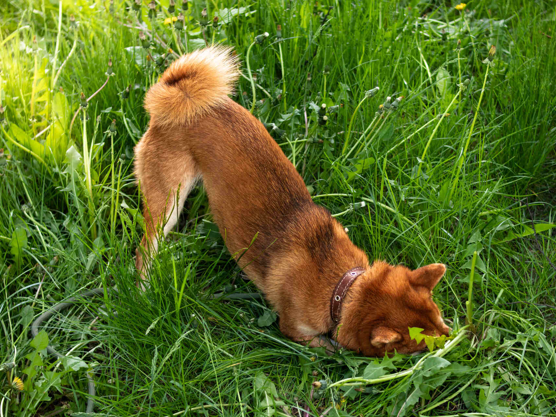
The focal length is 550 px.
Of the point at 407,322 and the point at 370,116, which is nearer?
the point at 407,322

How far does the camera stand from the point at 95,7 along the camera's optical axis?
4608 millimetres

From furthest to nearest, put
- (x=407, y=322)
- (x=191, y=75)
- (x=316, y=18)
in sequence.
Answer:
1. (x=316, y=18)
2. (x=191, y=75)
3. (x=407, y=322)

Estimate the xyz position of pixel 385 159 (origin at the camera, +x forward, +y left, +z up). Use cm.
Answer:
(330, -64, 29)

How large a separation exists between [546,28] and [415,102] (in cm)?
129

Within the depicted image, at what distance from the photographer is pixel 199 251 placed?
3105 millimetres

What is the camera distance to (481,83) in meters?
4.21

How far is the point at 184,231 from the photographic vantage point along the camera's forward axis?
345 centimetres

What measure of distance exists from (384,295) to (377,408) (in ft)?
1.74

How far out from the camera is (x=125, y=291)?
8.92 feet

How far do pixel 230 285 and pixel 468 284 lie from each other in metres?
1.38

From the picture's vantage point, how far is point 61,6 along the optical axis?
14.4 ft

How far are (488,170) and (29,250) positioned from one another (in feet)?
9.26

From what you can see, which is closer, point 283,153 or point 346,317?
point 346,317

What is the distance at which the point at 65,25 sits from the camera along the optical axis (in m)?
4.67

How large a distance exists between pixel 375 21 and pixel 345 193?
1.51m

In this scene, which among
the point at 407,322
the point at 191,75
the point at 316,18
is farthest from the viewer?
the point at 316,18

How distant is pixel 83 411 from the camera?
103 inches

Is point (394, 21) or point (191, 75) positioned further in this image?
point (394, 21)

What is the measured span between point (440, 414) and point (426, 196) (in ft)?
4.29

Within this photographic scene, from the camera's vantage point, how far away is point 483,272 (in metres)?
3.13

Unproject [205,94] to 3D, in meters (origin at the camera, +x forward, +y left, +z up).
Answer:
(3.19, 0.43, 0.66)

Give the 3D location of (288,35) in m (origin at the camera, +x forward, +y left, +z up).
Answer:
(4.00, -0.08, 1.27)
